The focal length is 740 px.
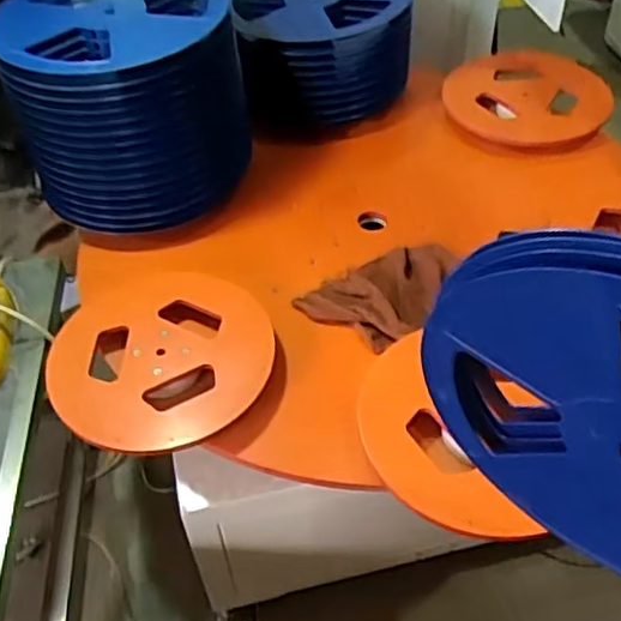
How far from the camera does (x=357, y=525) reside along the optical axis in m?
0.996

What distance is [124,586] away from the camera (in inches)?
46.67

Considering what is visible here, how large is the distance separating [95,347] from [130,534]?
0.473 meters

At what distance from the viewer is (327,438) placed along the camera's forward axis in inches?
32.93

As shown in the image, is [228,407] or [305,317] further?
[305,317]

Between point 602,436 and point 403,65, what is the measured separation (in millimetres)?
795

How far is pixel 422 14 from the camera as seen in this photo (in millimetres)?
1296

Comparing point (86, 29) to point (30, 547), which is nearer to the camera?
point (86, 29)

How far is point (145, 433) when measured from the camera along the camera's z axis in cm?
79.6

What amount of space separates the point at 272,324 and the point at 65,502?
1.852ft

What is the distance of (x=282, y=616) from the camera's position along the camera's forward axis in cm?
114.4

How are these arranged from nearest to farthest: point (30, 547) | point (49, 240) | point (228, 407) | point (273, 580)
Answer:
point (228, 407)
point (273, 580)
point (30, 547)
point (49, 240)

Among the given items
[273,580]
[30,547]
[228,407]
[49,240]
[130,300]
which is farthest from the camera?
[49,240]

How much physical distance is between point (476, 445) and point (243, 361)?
34.3cm

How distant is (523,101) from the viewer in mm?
1184

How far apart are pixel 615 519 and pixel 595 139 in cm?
72.4

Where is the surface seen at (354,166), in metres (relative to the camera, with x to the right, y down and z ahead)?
(0.069, -0.227, 1.166)

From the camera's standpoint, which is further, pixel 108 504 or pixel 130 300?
pixel 108 504

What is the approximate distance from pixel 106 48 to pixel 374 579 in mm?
859

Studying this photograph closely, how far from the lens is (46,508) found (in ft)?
4.050

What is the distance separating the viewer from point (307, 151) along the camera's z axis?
1162 mm

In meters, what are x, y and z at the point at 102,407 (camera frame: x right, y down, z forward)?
(-0.228, 0.106, 0.810)

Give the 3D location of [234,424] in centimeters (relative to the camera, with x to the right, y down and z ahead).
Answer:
(-8.4, 12.7, 82.5)
